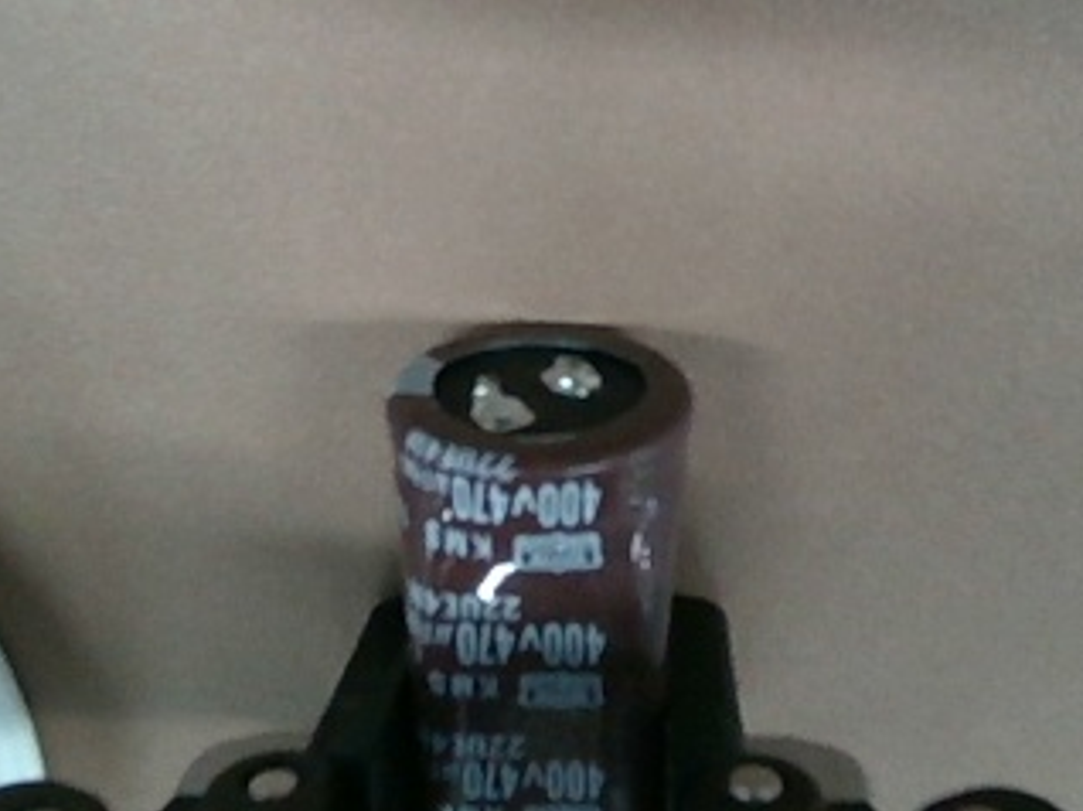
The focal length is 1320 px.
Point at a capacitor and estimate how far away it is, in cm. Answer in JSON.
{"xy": [536, 638], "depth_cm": 12.4}
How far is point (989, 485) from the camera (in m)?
0.15
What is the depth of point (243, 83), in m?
0.13
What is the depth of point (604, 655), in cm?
12.6
